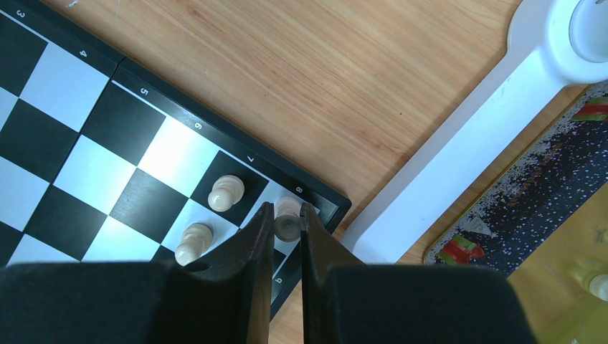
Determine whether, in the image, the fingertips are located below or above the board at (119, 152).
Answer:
below
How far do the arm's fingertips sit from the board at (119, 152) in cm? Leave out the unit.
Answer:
9
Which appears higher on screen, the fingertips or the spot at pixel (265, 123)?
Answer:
the spot at pixel (265, 123)
